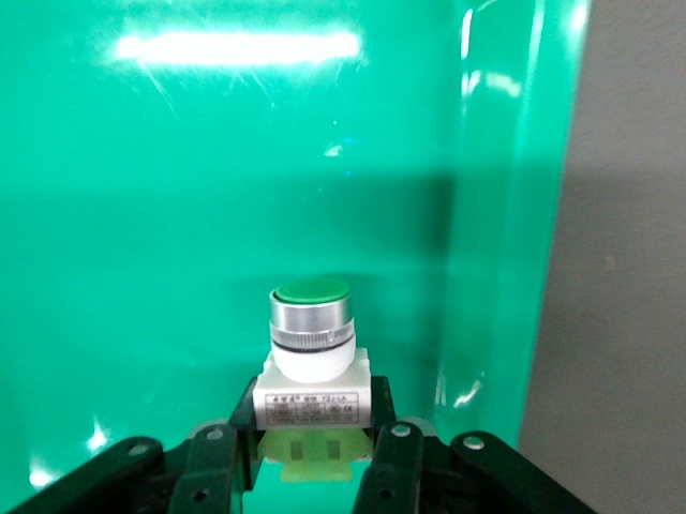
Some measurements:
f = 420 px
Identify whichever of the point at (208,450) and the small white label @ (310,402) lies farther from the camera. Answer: the small white label @ (310,402)
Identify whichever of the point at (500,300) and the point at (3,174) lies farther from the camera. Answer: the point at (3,174)
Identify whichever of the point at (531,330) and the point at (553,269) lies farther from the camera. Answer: the point at (553,269)
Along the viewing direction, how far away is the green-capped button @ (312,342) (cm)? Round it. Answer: 13 cm
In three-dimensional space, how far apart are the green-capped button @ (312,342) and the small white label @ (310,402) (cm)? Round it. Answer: 2 cm
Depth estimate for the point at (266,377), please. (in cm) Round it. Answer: 14 cm
